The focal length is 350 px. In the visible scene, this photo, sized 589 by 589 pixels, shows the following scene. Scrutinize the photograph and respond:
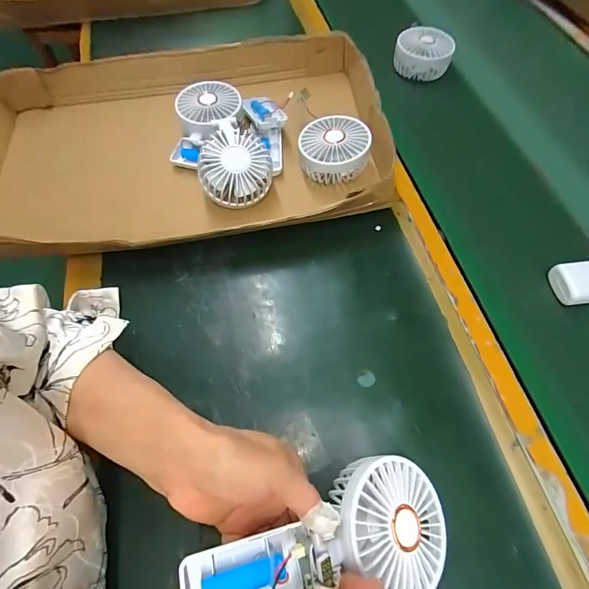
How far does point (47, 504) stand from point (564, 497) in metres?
0.376

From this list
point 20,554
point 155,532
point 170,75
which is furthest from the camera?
point 170,75

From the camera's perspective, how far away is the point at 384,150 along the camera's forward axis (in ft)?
1.514

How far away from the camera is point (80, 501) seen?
0.738ft

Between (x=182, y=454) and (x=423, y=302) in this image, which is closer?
(x=182, y=454)

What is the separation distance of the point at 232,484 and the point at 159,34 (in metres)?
0.842

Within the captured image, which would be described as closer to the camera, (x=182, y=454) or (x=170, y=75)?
(x=182, y=454)

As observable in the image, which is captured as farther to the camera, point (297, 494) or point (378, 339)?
point (378, 339)

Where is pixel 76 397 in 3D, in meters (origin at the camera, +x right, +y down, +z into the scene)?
(-0.157, 0.074, 0.254)

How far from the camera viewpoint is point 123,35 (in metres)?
0.710

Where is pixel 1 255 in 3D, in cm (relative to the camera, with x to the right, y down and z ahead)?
(-32.1, -4.3, 38.6)

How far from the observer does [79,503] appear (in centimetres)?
22.4

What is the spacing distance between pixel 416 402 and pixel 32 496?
0.954 feet

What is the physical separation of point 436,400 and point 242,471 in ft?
0.654

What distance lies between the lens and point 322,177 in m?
0.449

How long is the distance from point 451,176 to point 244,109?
1.426ft

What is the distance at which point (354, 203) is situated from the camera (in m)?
0.387

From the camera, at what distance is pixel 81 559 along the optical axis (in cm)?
22.1

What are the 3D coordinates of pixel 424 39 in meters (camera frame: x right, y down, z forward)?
(0.205, -0.404, 0.559)

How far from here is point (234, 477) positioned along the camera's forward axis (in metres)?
0.208

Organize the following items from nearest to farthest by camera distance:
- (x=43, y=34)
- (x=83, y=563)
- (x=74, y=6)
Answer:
(x=83, y=563), (x=74, y=6), (x=43, y=34)

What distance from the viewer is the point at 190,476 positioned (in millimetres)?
214
